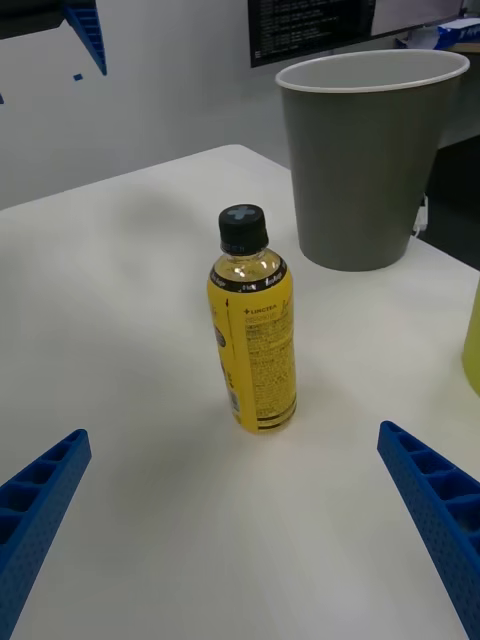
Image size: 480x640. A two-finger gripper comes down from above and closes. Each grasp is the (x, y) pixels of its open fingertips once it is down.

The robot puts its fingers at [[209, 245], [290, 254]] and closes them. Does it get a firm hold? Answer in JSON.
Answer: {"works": true}

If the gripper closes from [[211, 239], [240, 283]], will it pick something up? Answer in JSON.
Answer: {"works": true}

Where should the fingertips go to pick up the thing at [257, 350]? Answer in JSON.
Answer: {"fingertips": [[202, 253], [289, 259]]}

